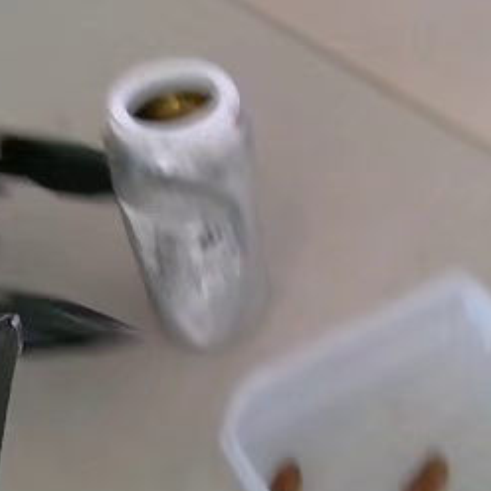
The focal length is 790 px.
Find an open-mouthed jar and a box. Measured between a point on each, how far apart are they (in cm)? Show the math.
Open-mouthed jar: at (187, 196), depth ≈ 26.9 cm
Box: at (404, 466), depth ≈ 27.6 cm
Offset in the image plane ≈ 12.1 cm
Depth offset = 27.6 - 26.9 = 0.7 cm
Straight-line distance = √(offset in the image plane² + depth offset²) = √(12.1² + 0.7²) = 12.1 cm
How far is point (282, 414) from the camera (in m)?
0.296
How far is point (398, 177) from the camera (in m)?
0.380
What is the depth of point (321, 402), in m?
0.297
